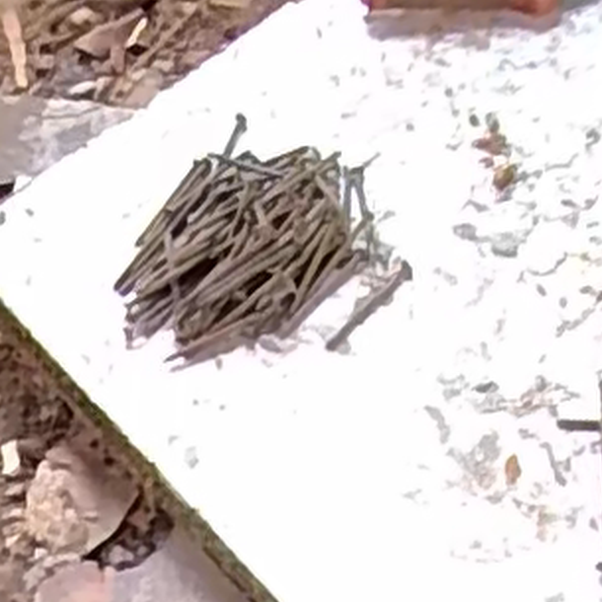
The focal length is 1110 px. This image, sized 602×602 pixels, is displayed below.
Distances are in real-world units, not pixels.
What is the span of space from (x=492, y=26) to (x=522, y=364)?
0.177 meters

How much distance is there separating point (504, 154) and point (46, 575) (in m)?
0.255

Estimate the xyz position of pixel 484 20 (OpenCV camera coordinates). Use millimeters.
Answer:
(84, -128, 509)

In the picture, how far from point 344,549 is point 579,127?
8.25 inches

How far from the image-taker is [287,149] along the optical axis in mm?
493

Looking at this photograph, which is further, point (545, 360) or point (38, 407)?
point (38, 407)

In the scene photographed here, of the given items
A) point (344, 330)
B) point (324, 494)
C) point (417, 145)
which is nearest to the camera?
point (324, 494)

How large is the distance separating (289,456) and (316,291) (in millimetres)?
73

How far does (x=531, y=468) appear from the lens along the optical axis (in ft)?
1.268

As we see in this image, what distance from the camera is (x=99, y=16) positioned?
67.1 cm

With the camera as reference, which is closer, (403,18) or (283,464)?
(283,464)

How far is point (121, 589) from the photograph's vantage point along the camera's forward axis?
0.431m

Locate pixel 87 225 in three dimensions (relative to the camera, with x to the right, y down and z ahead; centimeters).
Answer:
(-9.2, -3.2, 48.4)

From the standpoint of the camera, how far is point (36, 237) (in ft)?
1.600

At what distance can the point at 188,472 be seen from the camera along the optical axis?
0.410 meters

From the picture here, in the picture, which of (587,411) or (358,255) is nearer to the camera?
(587,411)

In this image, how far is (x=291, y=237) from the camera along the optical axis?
1.458ft

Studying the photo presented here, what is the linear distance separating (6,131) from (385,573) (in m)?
0.366

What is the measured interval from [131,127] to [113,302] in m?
0.092

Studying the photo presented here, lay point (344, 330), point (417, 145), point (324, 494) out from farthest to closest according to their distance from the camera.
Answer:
point (417, 145) → point (344, 330) → point (324, 494)

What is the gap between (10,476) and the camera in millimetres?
491

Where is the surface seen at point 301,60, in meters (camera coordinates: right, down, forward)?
(0.000, -0.110, 0.515)

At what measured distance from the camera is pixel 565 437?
15.41 inches
